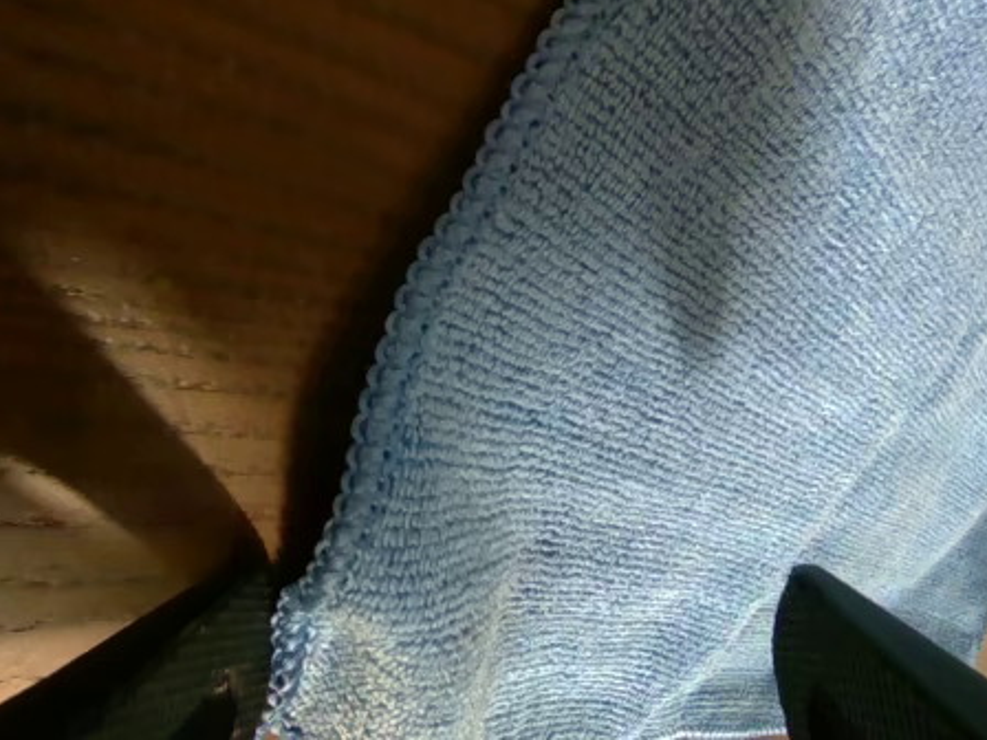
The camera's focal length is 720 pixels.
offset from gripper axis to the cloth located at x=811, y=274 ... right by 0.052 metres; up by 0.029 metres
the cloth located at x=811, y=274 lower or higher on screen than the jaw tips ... higher
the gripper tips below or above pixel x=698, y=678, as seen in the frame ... above
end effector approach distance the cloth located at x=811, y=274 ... 0.045 metres
